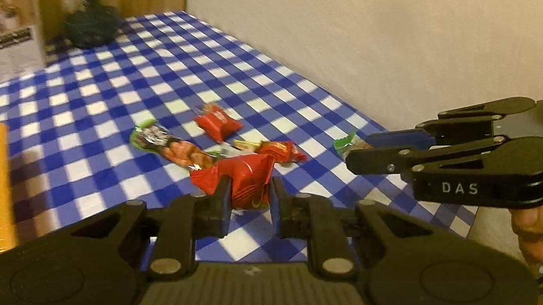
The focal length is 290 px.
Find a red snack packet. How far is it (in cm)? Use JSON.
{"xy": [215, 121], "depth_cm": 36.4}
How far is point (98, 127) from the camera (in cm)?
36.4
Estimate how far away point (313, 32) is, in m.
0.503
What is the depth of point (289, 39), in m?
0.551
